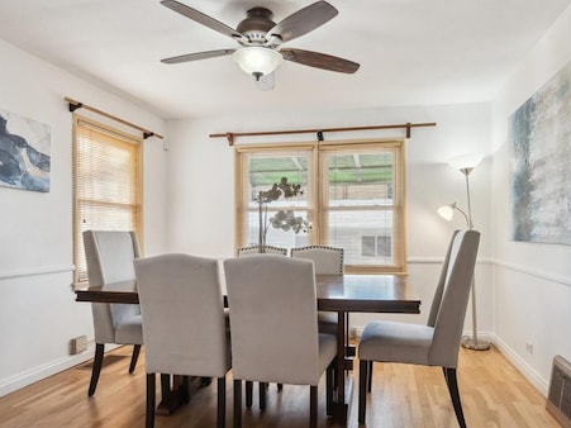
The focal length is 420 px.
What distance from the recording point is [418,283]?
441cm

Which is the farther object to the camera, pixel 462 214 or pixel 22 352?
pixel 462 214

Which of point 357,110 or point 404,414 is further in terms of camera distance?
point 357,110

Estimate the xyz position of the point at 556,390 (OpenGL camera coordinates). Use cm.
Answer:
(161, -105, -241)

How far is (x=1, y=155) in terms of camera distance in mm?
3010

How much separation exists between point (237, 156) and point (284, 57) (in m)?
2.45

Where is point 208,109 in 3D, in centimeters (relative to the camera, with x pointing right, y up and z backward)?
(-84, 114, -471)

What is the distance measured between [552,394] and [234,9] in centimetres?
298

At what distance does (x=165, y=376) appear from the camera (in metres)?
2.67

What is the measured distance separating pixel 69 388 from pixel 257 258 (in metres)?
2.05

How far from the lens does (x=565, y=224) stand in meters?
2.39

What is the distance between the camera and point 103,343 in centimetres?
288

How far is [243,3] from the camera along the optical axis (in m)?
2.46

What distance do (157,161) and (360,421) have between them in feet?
12.0

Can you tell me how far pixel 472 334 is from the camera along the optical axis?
4.12m

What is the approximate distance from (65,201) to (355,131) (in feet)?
9.42

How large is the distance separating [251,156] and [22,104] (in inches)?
90.8

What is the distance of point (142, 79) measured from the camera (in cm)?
375

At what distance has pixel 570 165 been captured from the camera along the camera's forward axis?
2.33 metres

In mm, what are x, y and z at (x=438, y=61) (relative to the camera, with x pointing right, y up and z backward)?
(1203, 1192, -3315)

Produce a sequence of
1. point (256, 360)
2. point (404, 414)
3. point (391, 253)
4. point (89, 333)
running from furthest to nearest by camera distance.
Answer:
point (391, 253) > point (89, 333) > point (404, 414) > point (256, 360)

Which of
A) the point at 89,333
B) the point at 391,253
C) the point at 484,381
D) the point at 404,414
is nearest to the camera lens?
the point at 404,414

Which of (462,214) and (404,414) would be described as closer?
(404,414)
